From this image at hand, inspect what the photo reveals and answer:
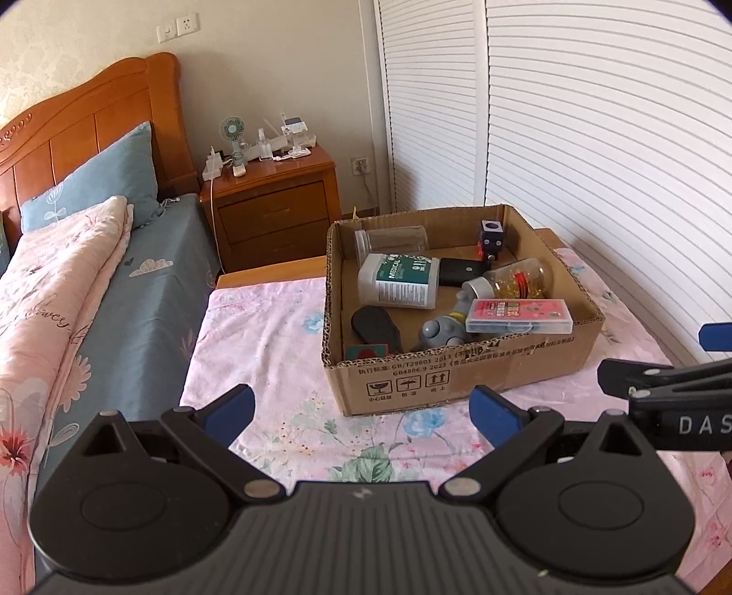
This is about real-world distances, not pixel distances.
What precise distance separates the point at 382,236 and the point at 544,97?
456 millimetres

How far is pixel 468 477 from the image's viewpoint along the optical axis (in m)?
0.062

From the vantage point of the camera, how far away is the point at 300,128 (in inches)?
43.51

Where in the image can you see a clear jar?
(391, 240)

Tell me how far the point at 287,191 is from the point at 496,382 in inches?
39.31

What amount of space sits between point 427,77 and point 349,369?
104.0 cm

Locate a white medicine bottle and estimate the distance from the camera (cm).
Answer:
(397, 279), 34.8 cm

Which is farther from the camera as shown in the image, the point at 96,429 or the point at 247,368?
the point at 247,368

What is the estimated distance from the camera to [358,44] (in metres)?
1.147

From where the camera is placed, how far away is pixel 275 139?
123.5cm

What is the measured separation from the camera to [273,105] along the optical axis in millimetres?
1221

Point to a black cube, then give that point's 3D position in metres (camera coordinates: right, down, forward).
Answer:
(492,235), at (0.163, -0.089, 0.399)

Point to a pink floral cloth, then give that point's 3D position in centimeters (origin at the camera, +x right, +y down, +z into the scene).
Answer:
[274, 348], at (-10.0, 4.7, 37.7)

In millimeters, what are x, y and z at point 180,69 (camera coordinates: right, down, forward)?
(-729, -955, 972)

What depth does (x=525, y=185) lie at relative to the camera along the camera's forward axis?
65.4cm

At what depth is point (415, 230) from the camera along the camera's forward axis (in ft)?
1.366

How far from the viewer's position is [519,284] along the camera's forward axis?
0.324m

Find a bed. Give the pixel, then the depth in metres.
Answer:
(91, 284), 0.659 metres

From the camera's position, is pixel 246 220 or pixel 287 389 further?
pixel 246 220

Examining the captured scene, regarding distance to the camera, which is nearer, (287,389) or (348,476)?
(348,476)

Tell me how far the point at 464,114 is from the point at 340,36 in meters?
0.785

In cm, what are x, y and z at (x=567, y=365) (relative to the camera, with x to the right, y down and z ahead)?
(19.7, 5.7, 28.1)

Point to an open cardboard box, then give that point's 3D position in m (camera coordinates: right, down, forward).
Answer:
(457, 380), at (0.080, 0.061, 0.273)
